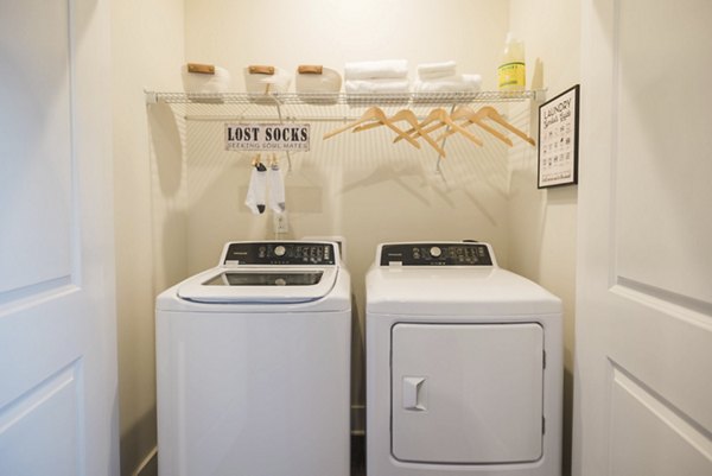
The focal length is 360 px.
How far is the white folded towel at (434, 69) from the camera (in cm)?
169.3
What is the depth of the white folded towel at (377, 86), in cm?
170.1
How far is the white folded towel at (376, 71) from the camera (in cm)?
169.5
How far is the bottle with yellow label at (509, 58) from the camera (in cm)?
173.1
